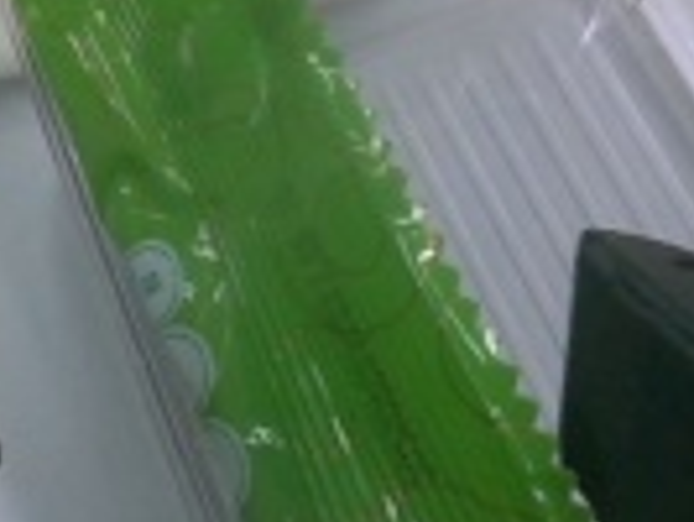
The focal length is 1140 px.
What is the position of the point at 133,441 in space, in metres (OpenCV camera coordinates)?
(-0.046, 0.038, 0.239)

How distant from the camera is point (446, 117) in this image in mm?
276

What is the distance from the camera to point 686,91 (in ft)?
0.94

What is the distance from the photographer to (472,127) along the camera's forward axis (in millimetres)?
276

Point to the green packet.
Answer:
(263, 190)

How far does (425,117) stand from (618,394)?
0.19 meters

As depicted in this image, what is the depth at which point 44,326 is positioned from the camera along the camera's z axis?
245 millimetres

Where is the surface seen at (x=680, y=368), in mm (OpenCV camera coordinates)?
(23, 8, 85)

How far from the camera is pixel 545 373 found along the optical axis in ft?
0.84

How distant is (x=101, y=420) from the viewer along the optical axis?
0.786ft

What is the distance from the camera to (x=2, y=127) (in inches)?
10.24

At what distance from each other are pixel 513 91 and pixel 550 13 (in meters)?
0.03

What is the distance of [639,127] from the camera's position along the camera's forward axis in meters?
0.28
